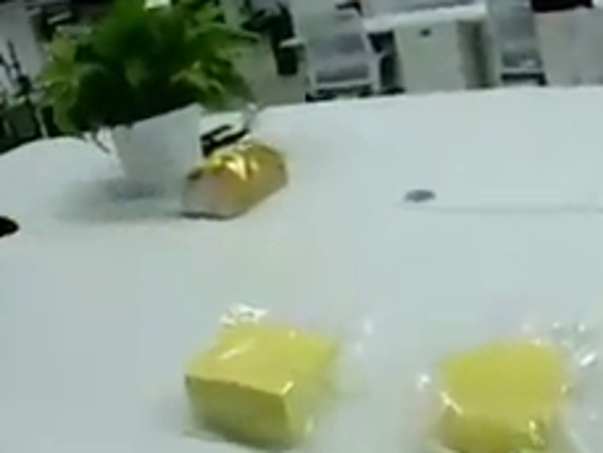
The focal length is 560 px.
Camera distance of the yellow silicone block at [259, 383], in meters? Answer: Approximately 0.338 m.
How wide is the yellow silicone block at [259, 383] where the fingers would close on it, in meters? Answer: 0.092 m wide.
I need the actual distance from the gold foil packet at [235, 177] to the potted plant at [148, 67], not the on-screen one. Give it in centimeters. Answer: That's roughly 23.6 cm.
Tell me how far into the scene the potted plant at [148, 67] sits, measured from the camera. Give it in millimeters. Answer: 819 mm, roughly.
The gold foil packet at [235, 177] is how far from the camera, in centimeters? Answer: Roughly 73.4 cm.
